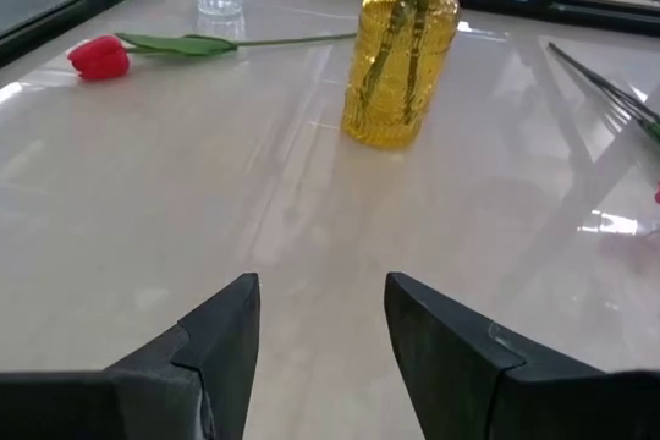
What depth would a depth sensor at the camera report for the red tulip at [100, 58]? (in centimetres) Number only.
34
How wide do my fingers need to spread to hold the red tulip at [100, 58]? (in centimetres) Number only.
5
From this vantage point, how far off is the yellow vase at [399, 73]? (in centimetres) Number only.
26
